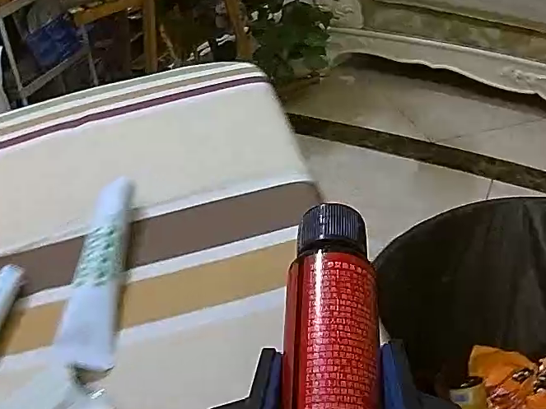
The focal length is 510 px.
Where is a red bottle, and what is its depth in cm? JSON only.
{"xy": [330, 344], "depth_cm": 10.8}
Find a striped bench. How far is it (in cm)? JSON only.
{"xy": [175, 146], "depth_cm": 27.1}
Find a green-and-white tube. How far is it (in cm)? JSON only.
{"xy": [98, 287], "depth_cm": 18.5}
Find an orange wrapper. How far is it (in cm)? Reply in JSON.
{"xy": [525, 385], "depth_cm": 30.5}
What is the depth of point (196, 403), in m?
0.158
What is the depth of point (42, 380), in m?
0.154
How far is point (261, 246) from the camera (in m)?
0.210
